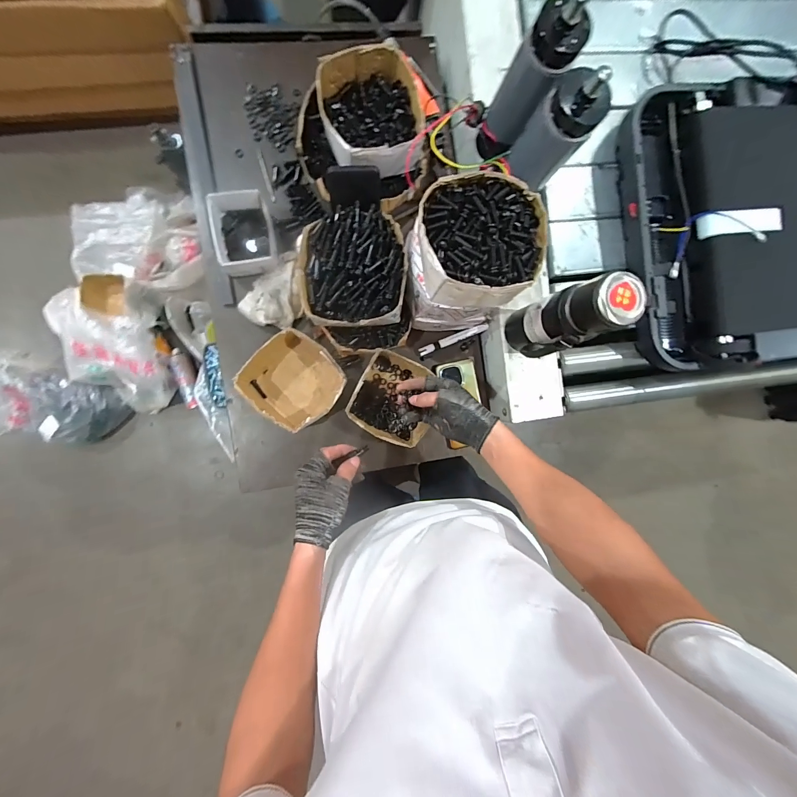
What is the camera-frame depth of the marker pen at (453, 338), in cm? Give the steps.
Edge pixels: (418, 354), (488, 324)
Real size across the view ≈ 14.6 cm
Size in the image = √((488 − 418)² + (354 − 324)²) = 76 px
Focal length ≈ 360 px
Distance from the camera = focal length × real size / size in the image = 360 × 14.6 / 76 = 69.2 cm
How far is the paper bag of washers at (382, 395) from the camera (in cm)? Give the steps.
Edge pixels: (413, 360), (378, 439)
Real size across the view ≈ 15.7 cm
Size in the image = √((413 − 378)² + (439 − 360)²) = 86 px
Distance from the camera = focal length × real size / size in the image = 360 × 15.7 / 86 = 65.7 cm
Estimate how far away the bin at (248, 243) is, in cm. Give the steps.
Edge pixels: (236, 190), (249, 275)
Real size across the view ≈ 15.0 cm
Size in the image = √((249 − 236)² + (275 − 190)²) = 86 px
Distance from the camera = focal length × real size / size in the image = 360 × 15.0 / 86 = 62.8 cm
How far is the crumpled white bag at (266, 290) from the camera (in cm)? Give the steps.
Edge pixels: (281, 261), (281, 329)
Real size across the view ≈ 12.0 cm
Size in the image = 329 − 261 = 68 px
Distance from the camera = focal length × real size / size in the image = 360 × 12.0 / 68 = 63.5 cm
